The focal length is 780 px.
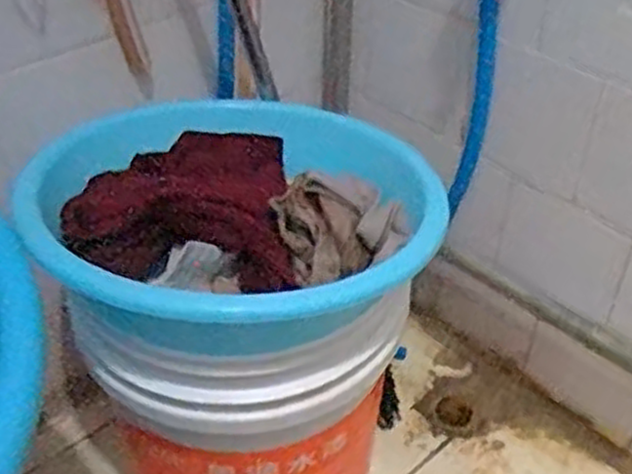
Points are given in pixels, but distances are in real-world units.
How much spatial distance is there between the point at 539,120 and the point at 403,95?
0.181m

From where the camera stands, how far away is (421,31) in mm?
868

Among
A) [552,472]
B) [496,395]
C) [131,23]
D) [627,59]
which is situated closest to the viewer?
[627,59]

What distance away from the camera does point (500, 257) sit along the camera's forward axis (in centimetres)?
91.7

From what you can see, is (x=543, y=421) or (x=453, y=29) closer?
(x=453, y=29)

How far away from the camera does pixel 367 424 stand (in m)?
0.751

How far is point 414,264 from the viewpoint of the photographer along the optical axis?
1.872ft

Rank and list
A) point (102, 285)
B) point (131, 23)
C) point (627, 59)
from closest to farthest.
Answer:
1. point (102, 285)
2. point (627, 59)
3. point (131, 23)

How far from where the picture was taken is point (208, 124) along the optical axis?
769 mm

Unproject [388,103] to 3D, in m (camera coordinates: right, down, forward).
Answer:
(0.087, -0.160, 0.938)

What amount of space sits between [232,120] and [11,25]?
0.222 m

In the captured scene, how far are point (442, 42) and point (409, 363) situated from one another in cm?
42.2

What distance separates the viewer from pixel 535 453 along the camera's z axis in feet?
3.066

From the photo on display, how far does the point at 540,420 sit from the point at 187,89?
0.584 m

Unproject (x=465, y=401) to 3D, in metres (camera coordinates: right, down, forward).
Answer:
(0.194, 0.212, 1.009)

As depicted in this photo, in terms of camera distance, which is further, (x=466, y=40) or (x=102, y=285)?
(x=466, y=40)

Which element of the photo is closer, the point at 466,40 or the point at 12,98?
the point at 12,98

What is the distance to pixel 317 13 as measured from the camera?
99.6 cm

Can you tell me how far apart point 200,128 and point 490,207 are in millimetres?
346

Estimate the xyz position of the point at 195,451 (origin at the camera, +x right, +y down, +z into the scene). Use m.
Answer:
(-0.104, 0.185, 0.677)

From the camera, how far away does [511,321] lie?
990mm

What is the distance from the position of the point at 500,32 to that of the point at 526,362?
424mm

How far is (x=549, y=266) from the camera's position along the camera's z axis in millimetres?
866
